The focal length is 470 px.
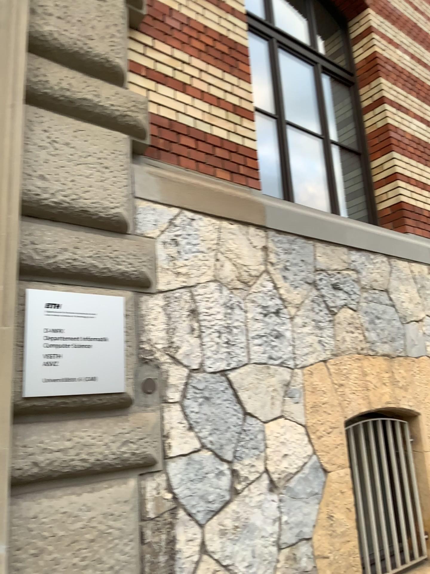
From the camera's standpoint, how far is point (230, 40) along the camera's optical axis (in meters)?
3.29

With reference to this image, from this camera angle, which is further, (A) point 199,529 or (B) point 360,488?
(B) point 360,488

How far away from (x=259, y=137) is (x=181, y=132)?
0.78m

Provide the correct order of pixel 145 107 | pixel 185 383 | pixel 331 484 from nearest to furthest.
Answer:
pixel 185 383 → pixel 145 107 → pixel 331 484

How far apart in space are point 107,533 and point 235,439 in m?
0.78

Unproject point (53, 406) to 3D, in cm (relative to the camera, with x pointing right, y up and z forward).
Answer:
(-60, -47, 179)

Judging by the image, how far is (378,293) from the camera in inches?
137

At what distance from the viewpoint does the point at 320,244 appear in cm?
317

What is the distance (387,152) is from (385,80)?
31.6 inches

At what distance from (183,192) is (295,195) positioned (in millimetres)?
1683

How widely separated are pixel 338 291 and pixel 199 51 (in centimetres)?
179

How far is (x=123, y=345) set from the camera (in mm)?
2002

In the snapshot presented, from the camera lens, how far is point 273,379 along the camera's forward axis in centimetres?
262

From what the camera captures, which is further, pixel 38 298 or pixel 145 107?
pixel 145 107

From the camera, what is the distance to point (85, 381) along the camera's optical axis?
1.86m

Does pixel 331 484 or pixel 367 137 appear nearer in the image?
pixel 331 484

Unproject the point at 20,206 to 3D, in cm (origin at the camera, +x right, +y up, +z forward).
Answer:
(-77, 29, 188)

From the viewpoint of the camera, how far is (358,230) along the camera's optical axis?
3471mm

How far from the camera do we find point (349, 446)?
9.83 ft

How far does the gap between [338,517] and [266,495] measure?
56 centimetres

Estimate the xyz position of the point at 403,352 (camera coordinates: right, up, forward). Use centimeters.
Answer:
(139, -52, 349)

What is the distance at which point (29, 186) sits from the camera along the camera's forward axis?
75.2 inches

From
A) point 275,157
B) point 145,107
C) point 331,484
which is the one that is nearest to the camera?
point 145,107
